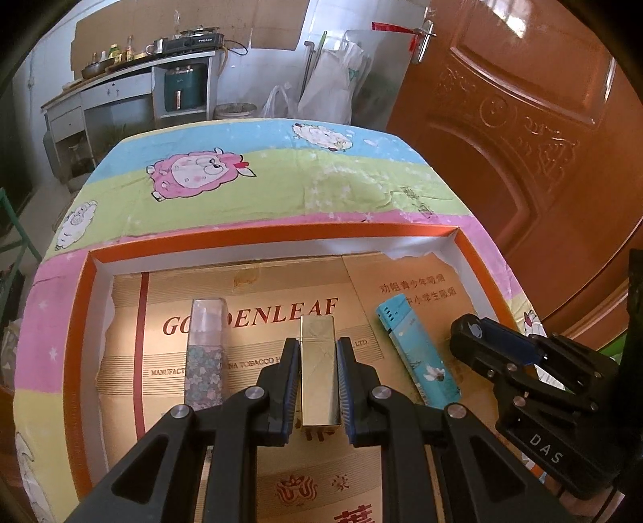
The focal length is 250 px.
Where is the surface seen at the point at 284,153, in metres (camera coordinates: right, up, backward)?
(-0.044, 0.159, -0.275)

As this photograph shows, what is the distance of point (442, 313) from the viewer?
17.3 centimetres

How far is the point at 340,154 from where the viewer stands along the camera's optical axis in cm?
30.5

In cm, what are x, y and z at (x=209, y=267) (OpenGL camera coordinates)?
(-7.6, 0.9, -15.8)

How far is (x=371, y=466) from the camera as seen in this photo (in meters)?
0.10

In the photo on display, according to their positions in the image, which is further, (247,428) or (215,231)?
(215,231)

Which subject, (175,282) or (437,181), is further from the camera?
(437,181)

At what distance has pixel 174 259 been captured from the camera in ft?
0.47

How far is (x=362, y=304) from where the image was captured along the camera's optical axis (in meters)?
0.17

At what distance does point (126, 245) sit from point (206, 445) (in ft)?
0.43

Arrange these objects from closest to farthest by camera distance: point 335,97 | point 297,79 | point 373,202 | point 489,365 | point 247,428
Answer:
point 247,428 → point 489,365 → point 373,202 → point 335,97 → point 297,79

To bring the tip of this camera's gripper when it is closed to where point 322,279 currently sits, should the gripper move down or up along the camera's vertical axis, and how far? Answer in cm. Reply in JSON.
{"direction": "up", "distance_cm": 3.6}

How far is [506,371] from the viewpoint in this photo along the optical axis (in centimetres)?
9.6

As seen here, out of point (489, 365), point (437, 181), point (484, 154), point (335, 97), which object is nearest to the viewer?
point (489, 365)

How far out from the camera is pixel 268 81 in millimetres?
1275

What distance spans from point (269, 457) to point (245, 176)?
244 millimetres

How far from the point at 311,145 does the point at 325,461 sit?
13.47 inches

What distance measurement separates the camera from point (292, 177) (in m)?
0.24

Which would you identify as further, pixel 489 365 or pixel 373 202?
pixel 373 202

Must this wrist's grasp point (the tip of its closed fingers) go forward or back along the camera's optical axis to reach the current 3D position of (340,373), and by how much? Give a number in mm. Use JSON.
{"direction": "back", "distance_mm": 33}

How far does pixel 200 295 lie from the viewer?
0.478ft

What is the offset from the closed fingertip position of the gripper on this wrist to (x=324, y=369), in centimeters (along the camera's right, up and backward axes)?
(0.2, -0.5, 2.2)

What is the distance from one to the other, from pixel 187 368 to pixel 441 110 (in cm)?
81.3

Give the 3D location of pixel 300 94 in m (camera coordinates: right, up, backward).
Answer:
(-0.132, 1.306, -1.360)

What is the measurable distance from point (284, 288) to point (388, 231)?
0.09 metres

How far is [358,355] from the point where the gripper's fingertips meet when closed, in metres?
0.03

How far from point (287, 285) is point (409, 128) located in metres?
0.81
